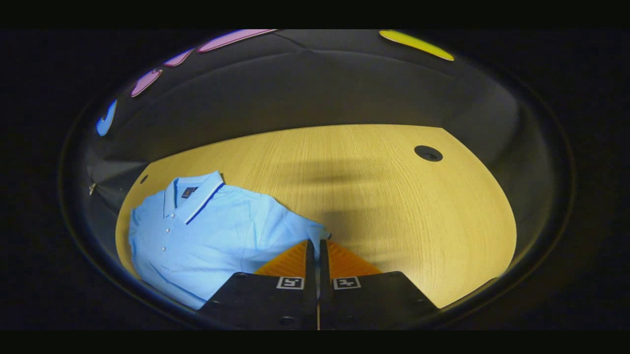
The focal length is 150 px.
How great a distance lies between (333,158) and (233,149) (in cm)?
22.6

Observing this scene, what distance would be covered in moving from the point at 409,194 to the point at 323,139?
186 millimetres

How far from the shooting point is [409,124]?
314 mm

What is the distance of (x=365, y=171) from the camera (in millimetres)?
204

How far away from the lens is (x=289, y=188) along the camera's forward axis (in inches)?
7.79

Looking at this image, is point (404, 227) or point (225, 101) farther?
point (225, 101)

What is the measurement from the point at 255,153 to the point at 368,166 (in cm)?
20.3

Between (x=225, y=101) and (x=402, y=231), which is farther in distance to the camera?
(x=225, y=101)

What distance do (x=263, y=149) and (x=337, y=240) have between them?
0.227 meters

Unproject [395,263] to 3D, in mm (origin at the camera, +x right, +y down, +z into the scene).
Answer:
(84, 88, 117)

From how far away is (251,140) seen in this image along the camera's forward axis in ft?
0.984

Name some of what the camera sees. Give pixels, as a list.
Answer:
- sleeve (307, 231)

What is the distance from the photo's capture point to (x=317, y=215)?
0.549 ft

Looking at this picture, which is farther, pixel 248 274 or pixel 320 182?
pixel 320 182

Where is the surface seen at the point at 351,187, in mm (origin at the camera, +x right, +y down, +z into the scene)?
(46, -3, 189)

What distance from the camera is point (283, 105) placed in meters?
0.262

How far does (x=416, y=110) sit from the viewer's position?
25.6cm

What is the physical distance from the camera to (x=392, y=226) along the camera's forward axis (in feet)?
0.479
